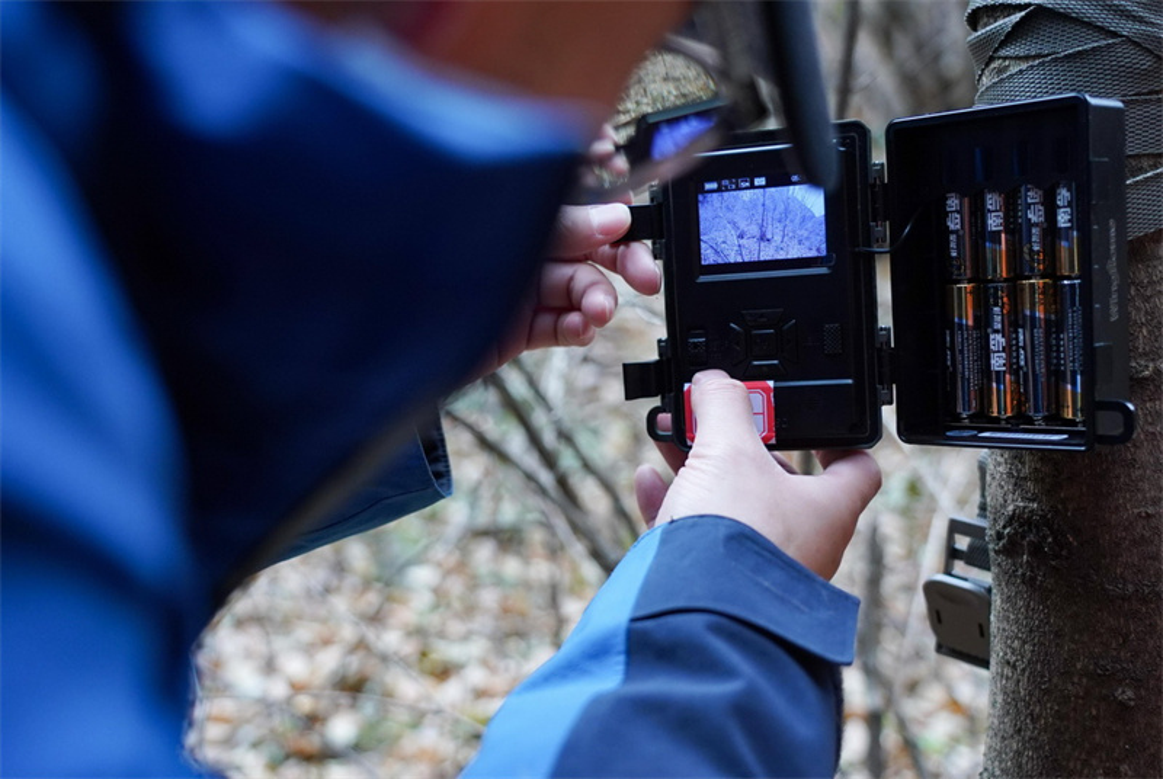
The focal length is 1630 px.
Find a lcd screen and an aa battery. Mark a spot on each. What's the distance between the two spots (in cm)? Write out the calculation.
Lcd screen: pixel (761, 221), depth ≈ 62.0 cm
Aa battery: pixel (1069, 349), depth ≈ 56.2 cm
Offset in the image plane ≈ 11.1 cm
Depth offset = 62.0 - 56.2 = 5.8 cm
Straight-line distance = sqrt(offset in the image plane^2 + depth offset^2) = sqrt(11.1^2 + 5.8^2) = 12.5 cm
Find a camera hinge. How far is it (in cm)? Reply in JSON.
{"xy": [878, 207], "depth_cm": 59.6}
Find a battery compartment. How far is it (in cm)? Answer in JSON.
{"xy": [1011, 275], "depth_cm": 57.8}
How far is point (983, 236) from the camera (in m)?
0.59
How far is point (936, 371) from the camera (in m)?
0.60
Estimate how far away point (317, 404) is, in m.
0.35
